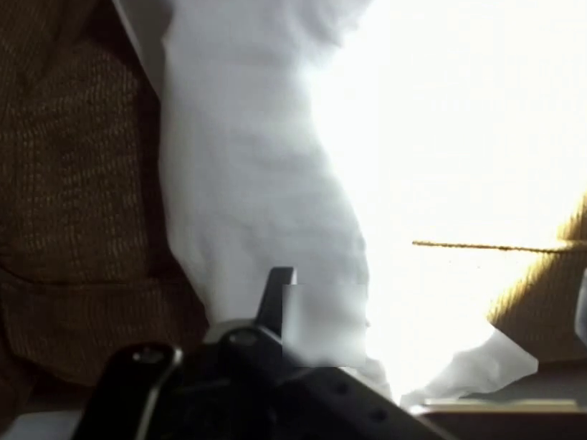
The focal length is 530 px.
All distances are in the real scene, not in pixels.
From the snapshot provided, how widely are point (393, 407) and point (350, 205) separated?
19.7cm

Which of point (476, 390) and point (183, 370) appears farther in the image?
point (476, 390)

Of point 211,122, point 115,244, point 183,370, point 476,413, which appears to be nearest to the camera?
point 476,413

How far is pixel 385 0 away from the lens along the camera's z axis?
0.949 ft

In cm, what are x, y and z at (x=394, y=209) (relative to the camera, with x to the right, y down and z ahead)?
(5.7, -0.6, 29.0)

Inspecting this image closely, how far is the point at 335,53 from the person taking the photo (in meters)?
0.28

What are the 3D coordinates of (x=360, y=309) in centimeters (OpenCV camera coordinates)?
(3.7, 4.9, 28.5)

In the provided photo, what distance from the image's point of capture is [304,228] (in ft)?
0.91

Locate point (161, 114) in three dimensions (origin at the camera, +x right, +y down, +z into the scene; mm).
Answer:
(-66, -54, 275)

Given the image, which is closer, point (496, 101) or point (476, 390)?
point (496, 101)

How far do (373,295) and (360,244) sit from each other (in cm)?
3.1

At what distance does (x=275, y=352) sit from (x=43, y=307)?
0.27 meters

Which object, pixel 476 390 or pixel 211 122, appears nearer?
pixel 211 122

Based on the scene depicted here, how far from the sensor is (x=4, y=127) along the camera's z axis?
330mm

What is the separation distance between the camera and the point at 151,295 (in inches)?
12.69

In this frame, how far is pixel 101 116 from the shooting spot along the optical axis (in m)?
0.31

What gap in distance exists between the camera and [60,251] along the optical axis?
322 mm

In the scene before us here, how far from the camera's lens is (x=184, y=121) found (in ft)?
0.88

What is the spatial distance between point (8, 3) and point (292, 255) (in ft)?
1.03

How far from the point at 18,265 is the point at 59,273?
0.03 m

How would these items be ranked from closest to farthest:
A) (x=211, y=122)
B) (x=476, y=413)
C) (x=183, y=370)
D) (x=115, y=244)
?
1. (x=476, y=413)
2. (x=183, y=370)
3. (x=211, y=122)
4. (x=115, y=244)

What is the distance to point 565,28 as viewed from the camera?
0.942 ft

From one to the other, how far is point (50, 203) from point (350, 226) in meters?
0.18
